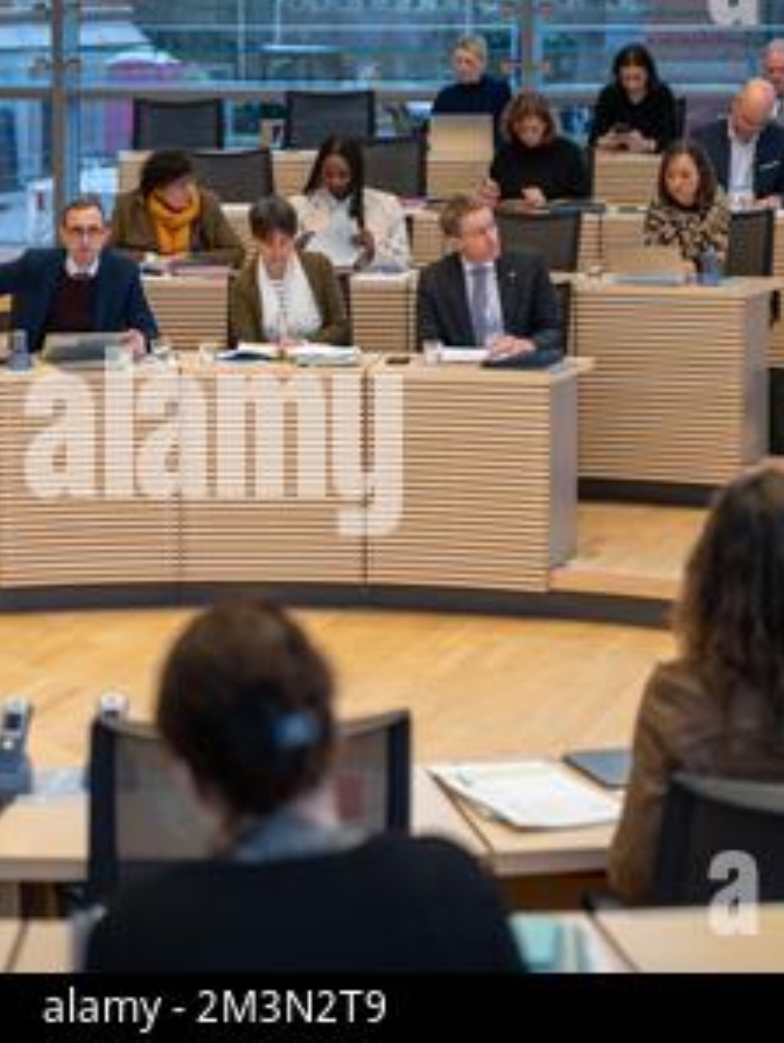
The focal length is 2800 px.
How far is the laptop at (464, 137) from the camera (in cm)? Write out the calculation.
Edges: (425, 137), (495, 137)
Actual size ≈ 32.5 cm
Apparent size = 495 - 425 = 70 px
Distance from the camera = focal length × actual size / apparent size = 2800 × 32.5 / 70 = 1300.0 cm
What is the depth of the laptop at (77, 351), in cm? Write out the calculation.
Edges: (43, 349), (122, 349)
Actual size ≈ 26.1 cm
Apparent size = 122 - 43 = 79 px
Distance from the camera = focal length × actual size / apparent size = 2800 × 26.1 / 79 = 925.1 cm
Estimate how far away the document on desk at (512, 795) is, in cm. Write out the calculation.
Edges: (450, 792), (620, 792)
Actual size ≈ 30.3 cm
Apparent size = 620 - 450 = 170 px
Distance from the camera = focal length × actual size / apparent size = 2800 × 30.3 / 170 = 499.1 cm
